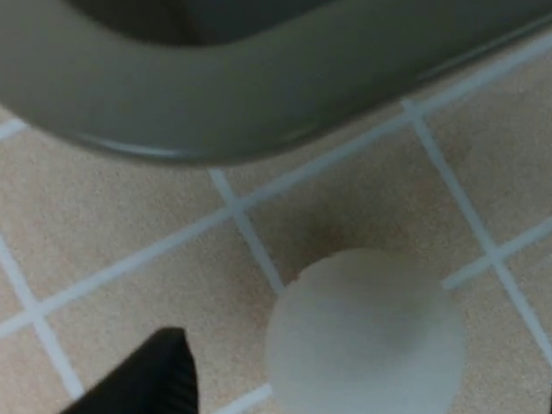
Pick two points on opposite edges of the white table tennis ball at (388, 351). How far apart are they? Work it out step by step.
Real span ≈ 3.8 cm
Endpoints: (265, 351), (465, 351)
Apparent span = 465 - 265 = 200 px
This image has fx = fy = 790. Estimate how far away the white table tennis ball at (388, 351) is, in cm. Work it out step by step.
Distance = focal length × real span / apparent span = 790 × 3.8 / 200 = 15.0 cm
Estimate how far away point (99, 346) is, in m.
0.172
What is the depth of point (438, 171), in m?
0.190
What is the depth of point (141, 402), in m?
0.092
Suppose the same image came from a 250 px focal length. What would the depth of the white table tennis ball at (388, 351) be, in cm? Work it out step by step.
Distance = focal length × real span / apparent span = 250 × 3.8 / 200 = 4.8 cm
